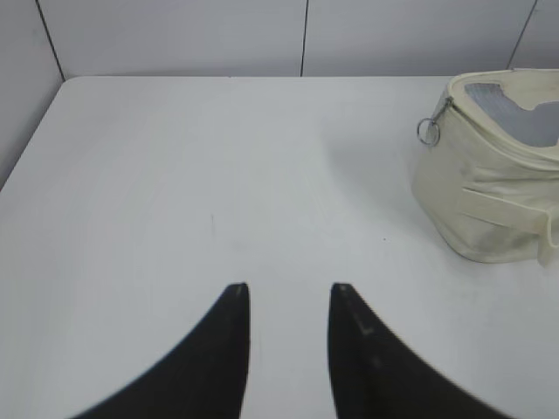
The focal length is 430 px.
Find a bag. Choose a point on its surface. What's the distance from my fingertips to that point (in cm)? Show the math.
Where the fingertips would meet: pixel (289, 321), depth: about 12.0 cm
Bag: pixel (490, 175), depth: about 38.0 cm
Forward = object depth - fingertip depth = 38.0 - 12.0 = 26.0 cm
Right of the fingertips: about 18.2 cm
Down from the fingertips: about -5.3 cm
Total distance = sqrt(forward^2 + right^2 + down^2) = sqrt(26.0^2 + 18.2^2 + (-5.3)^2) = 32.2 cm
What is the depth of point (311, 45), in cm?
72.5
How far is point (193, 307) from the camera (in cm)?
39.6
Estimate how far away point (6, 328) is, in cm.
37.4
